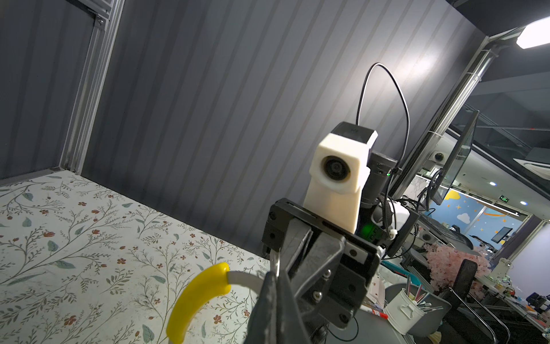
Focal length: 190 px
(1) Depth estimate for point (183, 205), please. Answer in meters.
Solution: The range from the camera to point (183, 205) is 0.689 m.
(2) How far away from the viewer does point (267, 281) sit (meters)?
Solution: The range from the camera to point (267, 281) is 0.084 m.
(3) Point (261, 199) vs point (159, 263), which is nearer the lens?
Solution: From the camera's viewpoint, the closer of point (261, 199) and point (159, 263) is point (159, 263).
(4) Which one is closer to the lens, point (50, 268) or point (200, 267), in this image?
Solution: Of point (50, 268) and point (200, 267), the camera is closer to point (50, 268).
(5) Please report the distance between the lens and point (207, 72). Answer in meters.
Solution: From where the picture was taken, point (207, 72) is about 0.585 m away.
